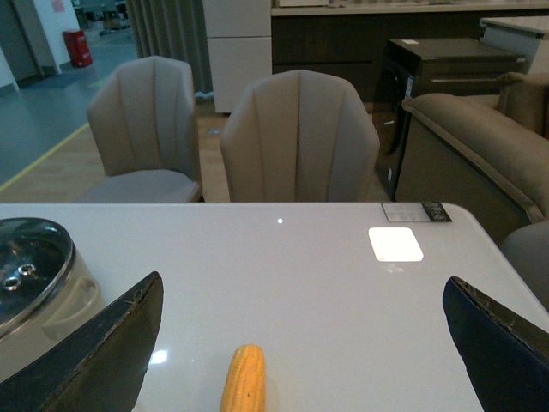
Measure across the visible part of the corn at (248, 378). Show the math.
Actual size: about 4.4 cm
Edges: (226, 378), (265, 378)
Size in pixels = 265 - 226 = 39 px
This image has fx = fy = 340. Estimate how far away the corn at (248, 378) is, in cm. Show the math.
Depth = focal length * actual size / size in pixels = 340 * 4.4 / 39 = 38.4 cm
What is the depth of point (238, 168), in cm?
103.4
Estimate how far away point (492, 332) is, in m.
0.08
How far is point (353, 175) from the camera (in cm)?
104.7
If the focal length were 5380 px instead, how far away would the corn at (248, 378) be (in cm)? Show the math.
Depth = focal length * actual size / size in pixels = 5380 * 4.4 / 39 = 607.0 cm
